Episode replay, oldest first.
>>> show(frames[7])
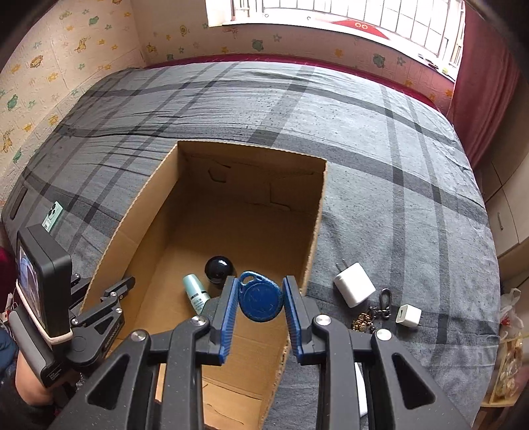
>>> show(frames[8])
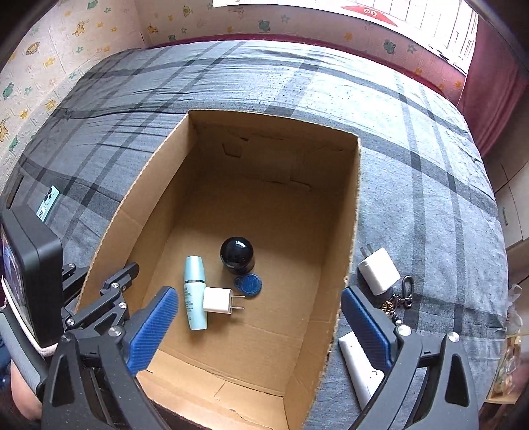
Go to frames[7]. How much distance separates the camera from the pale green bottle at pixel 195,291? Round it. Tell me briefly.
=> Roughly 24 cm.
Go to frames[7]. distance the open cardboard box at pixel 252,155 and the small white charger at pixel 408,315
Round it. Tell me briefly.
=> Just about 31 cm.
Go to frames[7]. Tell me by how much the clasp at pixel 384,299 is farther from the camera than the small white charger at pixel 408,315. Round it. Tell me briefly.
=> Close to 4 cm.
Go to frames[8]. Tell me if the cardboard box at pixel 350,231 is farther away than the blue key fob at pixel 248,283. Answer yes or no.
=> No
